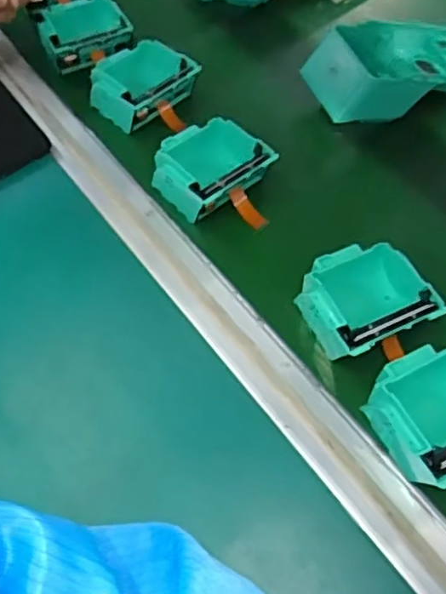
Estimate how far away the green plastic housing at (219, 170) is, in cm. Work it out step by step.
Endpoints: (165, 199), (259, 138)
Real size ≈ 8.7 cm
Size in pixels = √((259 - 165)² + (199 - 138)²) = 112 px
Focal length ≈ 630 px
Depth = focal length × real size / size in pixels = 630 × 8.7 / 112 = 48.9 cm
